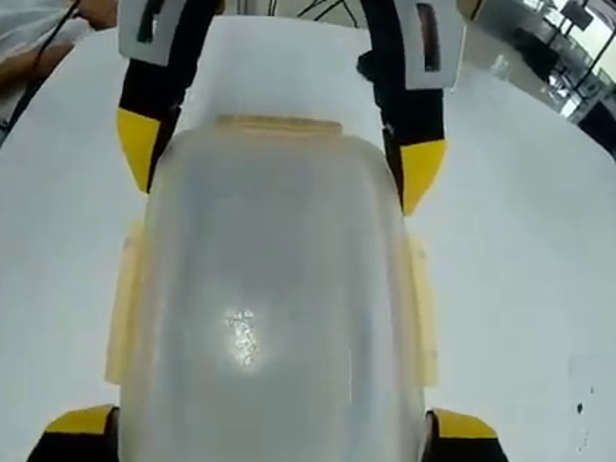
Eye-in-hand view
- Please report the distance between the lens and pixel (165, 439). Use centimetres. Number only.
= 8.6
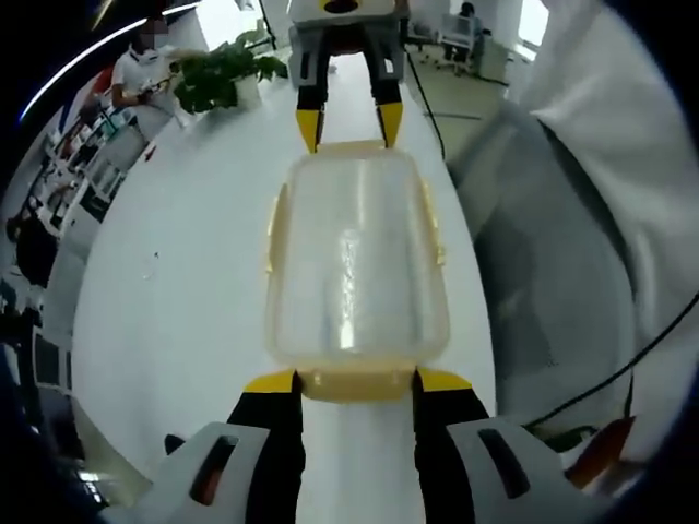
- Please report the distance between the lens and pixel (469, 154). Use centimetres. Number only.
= 33.6
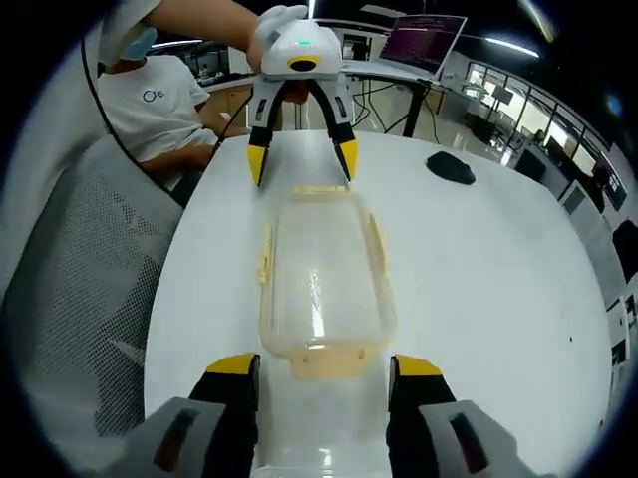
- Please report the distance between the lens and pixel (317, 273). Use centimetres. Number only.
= 19.3
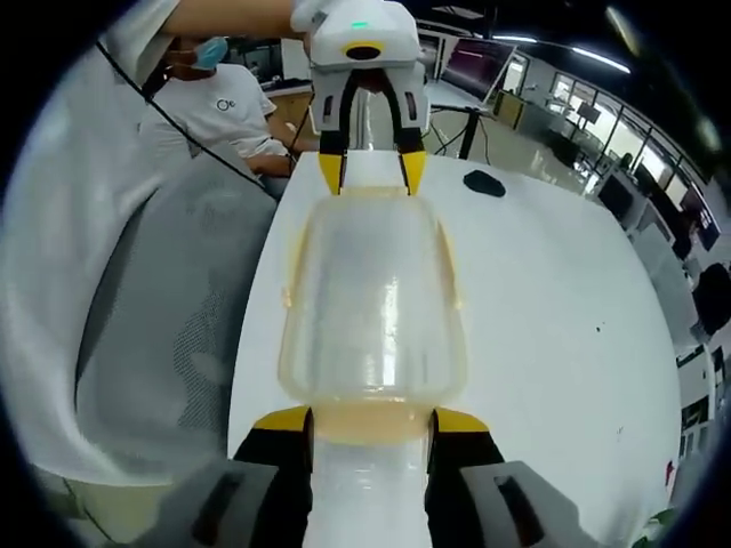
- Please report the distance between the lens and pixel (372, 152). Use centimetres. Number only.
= 53.0
